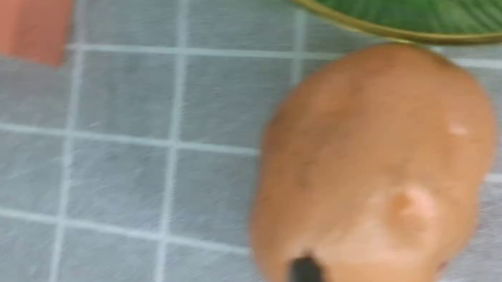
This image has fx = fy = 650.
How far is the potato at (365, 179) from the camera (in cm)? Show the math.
Physical span ≈ 6.5 cm
Endpoints: (269, 123), (469, 239)
Span in pixels = √((469 - 269)² + (239 - 123)²) = 231 px
Depth = focal length · physical span / span in pixels = 650 · 6.5 / 231 = 18.3 cm
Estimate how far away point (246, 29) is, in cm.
26.2
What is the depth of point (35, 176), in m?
0.293
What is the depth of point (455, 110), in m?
0.179
